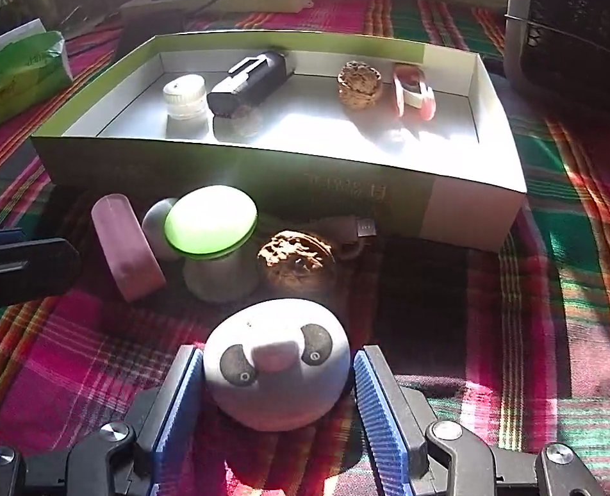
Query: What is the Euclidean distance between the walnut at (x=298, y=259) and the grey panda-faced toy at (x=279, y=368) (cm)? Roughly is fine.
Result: 4
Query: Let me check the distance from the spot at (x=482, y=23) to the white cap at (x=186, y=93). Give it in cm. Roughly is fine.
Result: 39
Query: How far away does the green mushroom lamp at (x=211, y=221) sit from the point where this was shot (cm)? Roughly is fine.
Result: 13
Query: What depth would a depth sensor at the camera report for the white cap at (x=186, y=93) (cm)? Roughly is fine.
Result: 22
